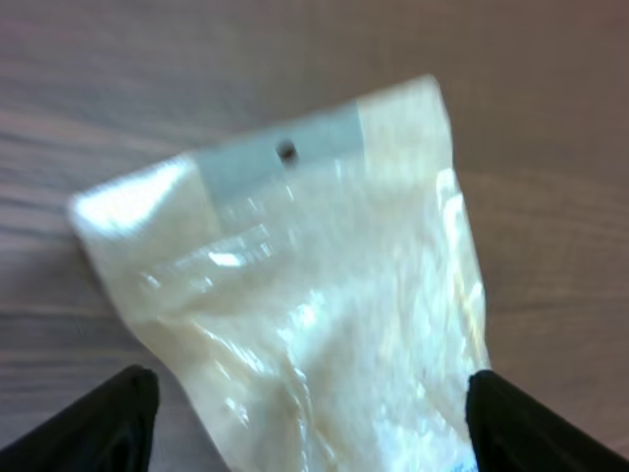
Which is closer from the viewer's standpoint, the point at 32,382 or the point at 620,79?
the point at 32,382

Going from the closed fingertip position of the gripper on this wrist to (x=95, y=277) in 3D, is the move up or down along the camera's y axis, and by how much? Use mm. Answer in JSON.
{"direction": "up", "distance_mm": 19}

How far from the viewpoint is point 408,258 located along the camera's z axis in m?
0.205

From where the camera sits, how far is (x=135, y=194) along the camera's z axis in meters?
0.164

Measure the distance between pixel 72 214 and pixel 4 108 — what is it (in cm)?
4.2

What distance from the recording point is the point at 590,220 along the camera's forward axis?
0.268 meters

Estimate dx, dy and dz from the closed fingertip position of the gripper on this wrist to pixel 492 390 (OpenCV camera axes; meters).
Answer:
(0.034, -0.004, -0.010)

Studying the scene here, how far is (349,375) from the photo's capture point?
0.635 ft

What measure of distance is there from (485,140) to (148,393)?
213mm

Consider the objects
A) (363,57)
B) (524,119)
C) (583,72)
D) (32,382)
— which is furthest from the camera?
(583,72)

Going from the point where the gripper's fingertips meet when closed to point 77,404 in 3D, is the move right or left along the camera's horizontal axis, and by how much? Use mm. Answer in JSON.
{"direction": "left", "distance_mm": 42}

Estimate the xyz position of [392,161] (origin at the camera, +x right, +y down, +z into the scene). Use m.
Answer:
(0.038, -0.036, 0.207)

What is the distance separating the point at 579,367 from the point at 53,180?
30.0cm

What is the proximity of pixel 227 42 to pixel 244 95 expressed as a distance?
2.3 cm

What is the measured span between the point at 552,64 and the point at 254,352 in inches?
9.59

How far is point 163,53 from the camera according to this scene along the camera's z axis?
169mm

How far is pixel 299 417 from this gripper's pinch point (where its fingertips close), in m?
0.101

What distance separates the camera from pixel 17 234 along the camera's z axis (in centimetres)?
14.9

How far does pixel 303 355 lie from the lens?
0.607 feet

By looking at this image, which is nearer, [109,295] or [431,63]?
[109,295]

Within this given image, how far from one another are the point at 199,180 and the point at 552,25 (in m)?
0.237

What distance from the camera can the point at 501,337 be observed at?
237 mm

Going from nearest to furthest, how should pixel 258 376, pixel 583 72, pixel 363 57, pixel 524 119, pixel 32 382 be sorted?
1. pixel 32 382
2. pixel 258 376
3. pixel 363 57
4. pixel 524 119
5. pixel 583 72

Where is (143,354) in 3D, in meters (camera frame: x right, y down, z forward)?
(-0.066, 0.046, 0.164)

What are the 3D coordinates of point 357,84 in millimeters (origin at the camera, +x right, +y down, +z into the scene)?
(20, -72, 203)

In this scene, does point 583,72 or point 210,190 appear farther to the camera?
point 583,72

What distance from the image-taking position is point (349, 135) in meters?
0.200
